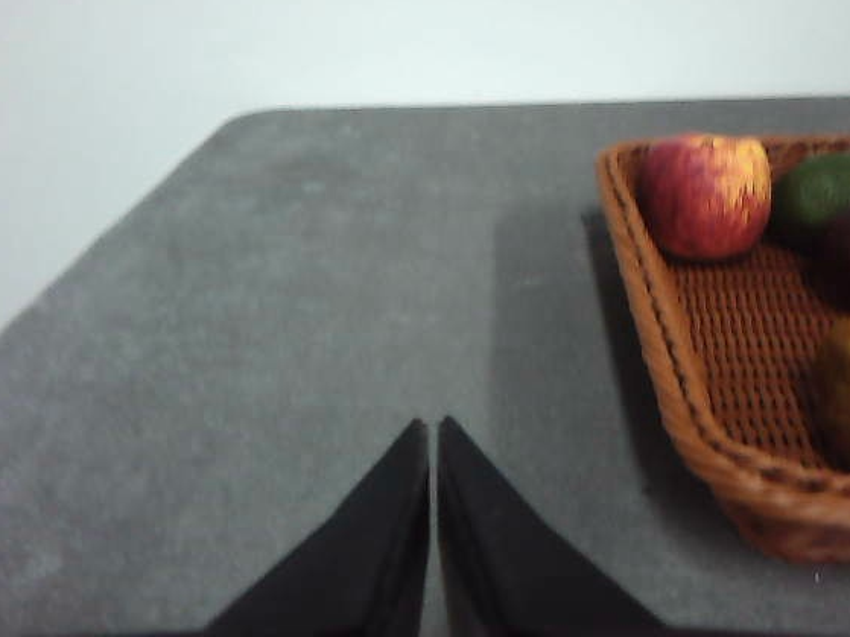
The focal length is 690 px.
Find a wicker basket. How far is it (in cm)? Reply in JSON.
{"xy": [732, 332], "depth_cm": 34.4}
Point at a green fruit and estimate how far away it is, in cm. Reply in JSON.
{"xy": [834, 181], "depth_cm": 37.5}
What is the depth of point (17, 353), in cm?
36.7
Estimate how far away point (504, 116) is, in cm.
68.1
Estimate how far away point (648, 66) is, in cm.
68.4
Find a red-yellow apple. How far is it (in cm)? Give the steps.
Position in the image: (704, 184)
Opposite edges: (704, 134), (704, 259)
Size in the image = 259 − 134 = 125 px
Physical size ≈ 6.8 cm
Depth = focal length × physical size / size in the image = 690 × 6.8 / 125 = 37.5 cm
